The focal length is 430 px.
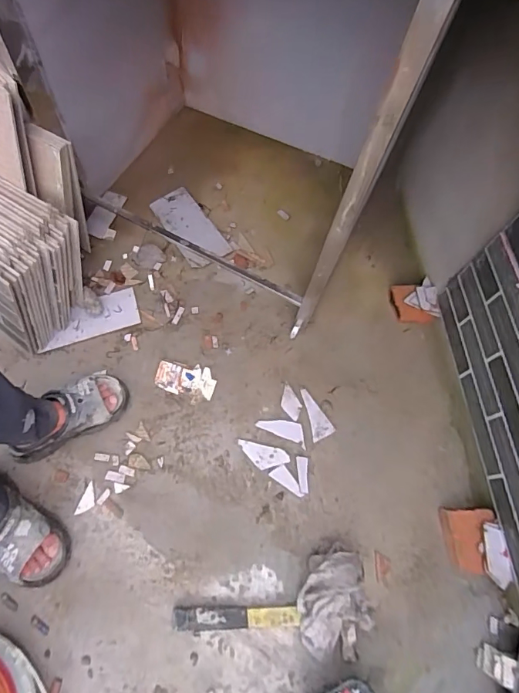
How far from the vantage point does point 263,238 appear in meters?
1.379

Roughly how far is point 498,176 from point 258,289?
0.649 metres

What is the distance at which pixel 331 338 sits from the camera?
50.14 inches

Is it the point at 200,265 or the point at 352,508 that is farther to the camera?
the point at 200,265

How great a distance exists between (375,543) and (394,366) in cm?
40.3

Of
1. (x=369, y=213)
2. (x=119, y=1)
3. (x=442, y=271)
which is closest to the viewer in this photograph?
(x=119, y=1)

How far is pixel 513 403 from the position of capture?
97.3 centimetres

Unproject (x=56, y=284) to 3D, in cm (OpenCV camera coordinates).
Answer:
(-52.6, -16.5, 104.6)

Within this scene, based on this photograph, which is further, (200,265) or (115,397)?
(200,265)

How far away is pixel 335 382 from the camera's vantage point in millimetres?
1226

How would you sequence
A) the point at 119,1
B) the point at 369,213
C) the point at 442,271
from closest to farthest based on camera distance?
the point at 119,1, the point at 442,271, the point at 369,213

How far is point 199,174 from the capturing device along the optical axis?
148.8 centimetres

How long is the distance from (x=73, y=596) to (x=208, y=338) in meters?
0.629

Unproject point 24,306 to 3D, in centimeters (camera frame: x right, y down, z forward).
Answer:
(-57.7, -10.1, 99.2)

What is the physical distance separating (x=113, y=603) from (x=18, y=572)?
207mm

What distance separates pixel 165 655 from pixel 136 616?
8.3cm

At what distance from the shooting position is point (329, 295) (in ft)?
4.386

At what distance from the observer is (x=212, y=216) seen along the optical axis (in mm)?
1406

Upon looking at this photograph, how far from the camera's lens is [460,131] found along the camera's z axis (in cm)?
109.5

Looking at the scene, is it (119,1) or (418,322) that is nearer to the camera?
(119,1)

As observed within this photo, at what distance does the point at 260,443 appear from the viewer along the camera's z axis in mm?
1154

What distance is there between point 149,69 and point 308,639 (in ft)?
4.662

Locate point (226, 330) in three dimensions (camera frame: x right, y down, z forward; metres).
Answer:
(-0.103, -0.064, 1.247)
